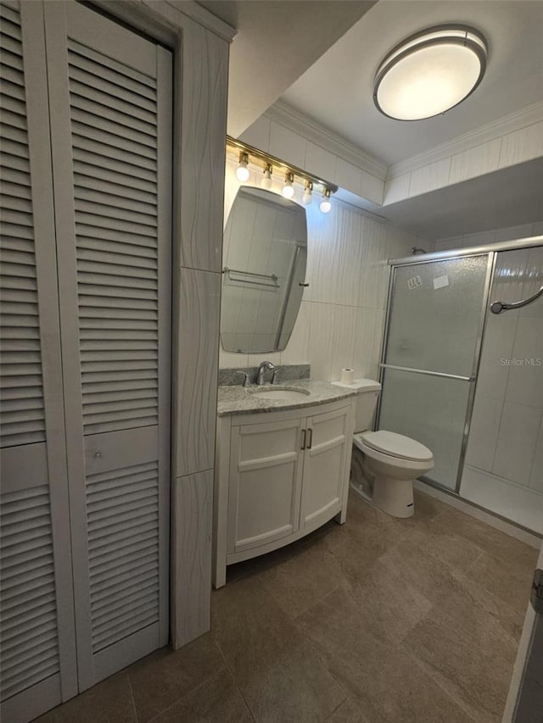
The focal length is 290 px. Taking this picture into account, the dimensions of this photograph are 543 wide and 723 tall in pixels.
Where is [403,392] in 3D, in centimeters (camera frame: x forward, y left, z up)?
(250, -115, -27)

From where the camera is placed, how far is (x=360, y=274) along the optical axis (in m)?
2.29

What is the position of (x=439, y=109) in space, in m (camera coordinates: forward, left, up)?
(1.26, -0.74, 1.11)

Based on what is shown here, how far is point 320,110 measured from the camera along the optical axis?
153cm

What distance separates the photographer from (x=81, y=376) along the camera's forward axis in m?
0.80

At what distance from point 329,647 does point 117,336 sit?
138 cm

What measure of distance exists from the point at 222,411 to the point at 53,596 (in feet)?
2.40

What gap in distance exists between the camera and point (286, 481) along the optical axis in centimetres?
141

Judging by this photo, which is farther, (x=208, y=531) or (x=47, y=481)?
(x=208, y=531)

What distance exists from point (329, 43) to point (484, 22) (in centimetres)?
67

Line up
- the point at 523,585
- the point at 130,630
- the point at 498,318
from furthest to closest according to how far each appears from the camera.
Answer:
the point at 498,318 → the point at 523,585 → the point at 130,630

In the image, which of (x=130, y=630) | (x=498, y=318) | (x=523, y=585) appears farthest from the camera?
(x=498, y=318)

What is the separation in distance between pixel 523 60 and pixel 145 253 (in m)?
1.69

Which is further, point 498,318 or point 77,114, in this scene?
point 498,318

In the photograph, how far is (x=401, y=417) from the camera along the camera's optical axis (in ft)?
8.24

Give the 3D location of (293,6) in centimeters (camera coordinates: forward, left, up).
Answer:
(77, -6, 96)

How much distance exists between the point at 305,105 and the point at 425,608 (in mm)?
2506

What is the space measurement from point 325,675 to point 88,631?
82 centimetres

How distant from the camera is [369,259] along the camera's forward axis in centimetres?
233

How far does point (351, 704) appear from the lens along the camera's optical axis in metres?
0.94

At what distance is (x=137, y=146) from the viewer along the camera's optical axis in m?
0.80

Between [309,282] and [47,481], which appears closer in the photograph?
[47,481]

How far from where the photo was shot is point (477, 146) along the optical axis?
160 centimetres
